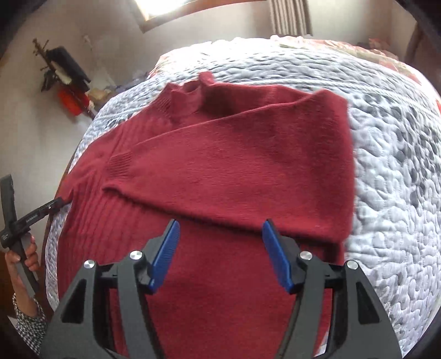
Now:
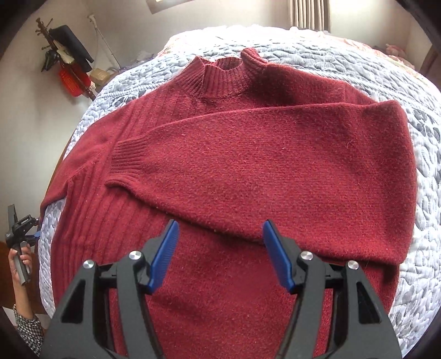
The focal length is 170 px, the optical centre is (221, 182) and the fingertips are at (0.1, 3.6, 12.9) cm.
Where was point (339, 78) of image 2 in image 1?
[280, 82]
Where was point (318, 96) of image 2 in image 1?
[253, 103]
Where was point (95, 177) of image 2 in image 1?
[94, 184]
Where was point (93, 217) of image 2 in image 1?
[94, 214]
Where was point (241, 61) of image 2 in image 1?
[199, 84]
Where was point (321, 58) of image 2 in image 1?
[266, 68]
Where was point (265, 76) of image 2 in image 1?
[212, 95]
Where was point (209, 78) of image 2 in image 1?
[174, 102]
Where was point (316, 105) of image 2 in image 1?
[248, 111]
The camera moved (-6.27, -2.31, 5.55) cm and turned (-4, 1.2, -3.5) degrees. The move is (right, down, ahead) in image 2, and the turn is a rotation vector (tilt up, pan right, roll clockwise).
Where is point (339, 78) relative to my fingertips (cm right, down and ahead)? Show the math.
Match in image 1: (280, 82)
Lens distortion: too large to triangulate
Depth ≈ 15.5 cm
Right of the camera ≈ 15.9 cm
Down from the camera ≈ -14.0 cm
From the fingertips = (right, down, depth) − fingertips = (15.9, -14.0, 15.5) − (0.1, 3.6, 12.9) = (15.8, -17.6, 2.6) cm
Between the fingers? no
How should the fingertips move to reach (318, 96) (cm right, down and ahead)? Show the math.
Match in image 1: (253, 103)
Lens distortion: too large to triangulate
Depth ≈ 14.8 cm
Right of the camera ≈ 10.8 cm
Down from the camera ≈ -9.5 cm
From the fingertips = (right, down, depth) − fingertips = (10.8, -9.5, 14.8) − (0.1, 3.6, 12.9) = (10.7, -13.1, 1.9) cm
Between the fingers? no
